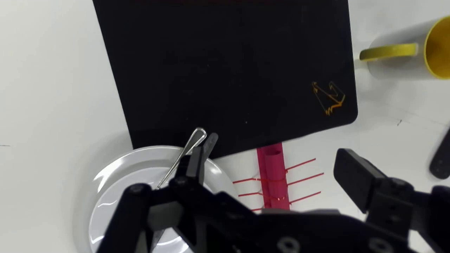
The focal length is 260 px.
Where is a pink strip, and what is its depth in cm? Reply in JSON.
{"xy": [276, 168], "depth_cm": 38.2}
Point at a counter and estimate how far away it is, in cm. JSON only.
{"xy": [53, 88], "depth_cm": 33.5}
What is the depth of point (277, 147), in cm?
40.0
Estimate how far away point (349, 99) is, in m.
0.41
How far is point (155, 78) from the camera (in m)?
0.35
